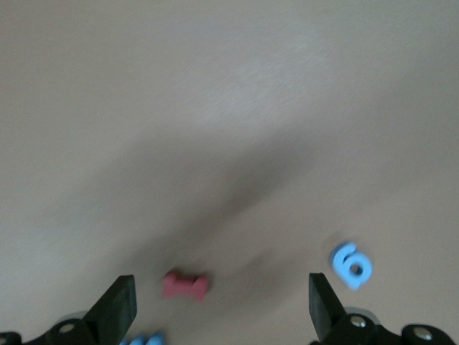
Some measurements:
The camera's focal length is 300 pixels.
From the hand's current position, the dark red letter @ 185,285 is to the left.
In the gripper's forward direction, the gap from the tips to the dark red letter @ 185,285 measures 5.2 cm.
